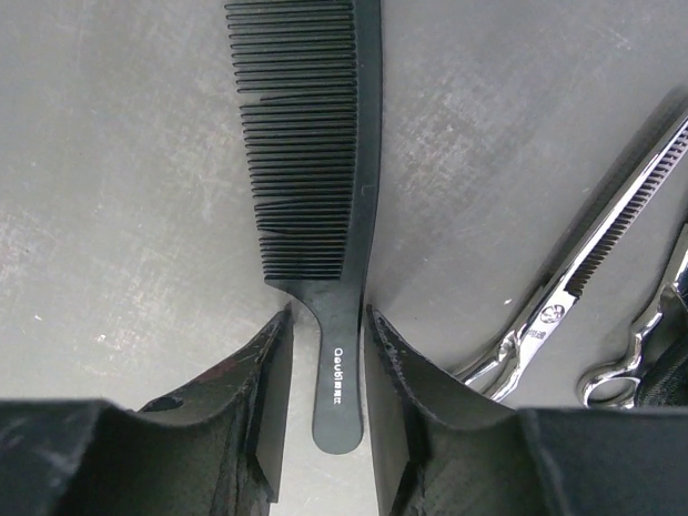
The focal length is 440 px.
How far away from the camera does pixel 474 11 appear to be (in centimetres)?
10.2

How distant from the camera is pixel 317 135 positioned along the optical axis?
11.6cm

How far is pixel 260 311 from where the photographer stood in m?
0.148

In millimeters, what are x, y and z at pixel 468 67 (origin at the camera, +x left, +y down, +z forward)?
(-31, -48, 108)

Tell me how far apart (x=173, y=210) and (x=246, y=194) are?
0.89 inches

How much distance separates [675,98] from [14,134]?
17.4 centimetres

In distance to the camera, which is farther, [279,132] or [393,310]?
[393,310]

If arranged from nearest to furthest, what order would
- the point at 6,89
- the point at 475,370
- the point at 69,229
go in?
the point at 6,89 < the point at 69,229 < the point at 475,370

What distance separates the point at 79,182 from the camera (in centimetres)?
12.1

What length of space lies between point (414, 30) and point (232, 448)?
3.83 inches

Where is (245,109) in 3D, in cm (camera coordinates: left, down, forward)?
(2.5, -3.8, 11.2)

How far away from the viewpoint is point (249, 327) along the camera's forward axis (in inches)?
5.99

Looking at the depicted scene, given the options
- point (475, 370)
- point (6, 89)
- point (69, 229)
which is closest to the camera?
point (6, 89)

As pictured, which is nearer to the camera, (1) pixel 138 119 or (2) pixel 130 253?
(1) pixel 138 119

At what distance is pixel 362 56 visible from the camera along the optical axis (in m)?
0.105

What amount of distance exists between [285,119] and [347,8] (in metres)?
0.030

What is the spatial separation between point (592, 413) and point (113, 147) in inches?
4.86

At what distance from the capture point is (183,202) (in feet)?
0.412

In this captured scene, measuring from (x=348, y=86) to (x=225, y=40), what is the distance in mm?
31

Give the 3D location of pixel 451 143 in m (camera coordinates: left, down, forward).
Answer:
(-0.029, -0.031, 0.119)

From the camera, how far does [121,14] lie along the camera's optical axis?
0.099 meters

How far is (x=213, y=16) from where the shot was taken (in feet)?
0.329
